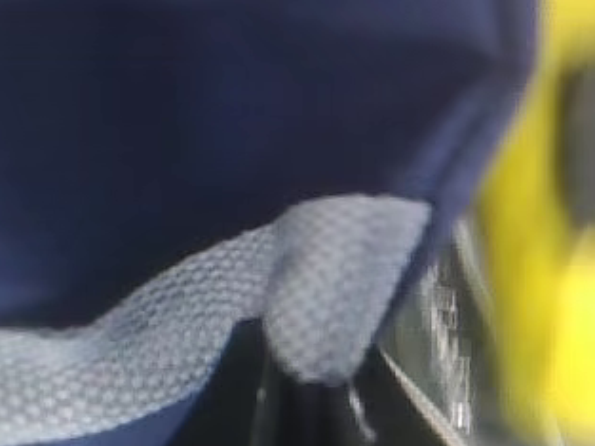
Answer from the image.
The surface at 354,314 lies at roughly 10.7 cm from the camera.
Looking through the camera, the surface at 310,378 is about 10.3 cm away.
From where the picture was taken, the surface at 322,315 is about 10.6 cm away.
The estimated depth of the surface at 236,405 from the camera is 9.5 cm.
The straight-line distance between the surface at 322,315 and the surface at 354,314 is 0.4 cm.
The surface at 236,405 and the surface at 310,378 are 1.1 cm apart.
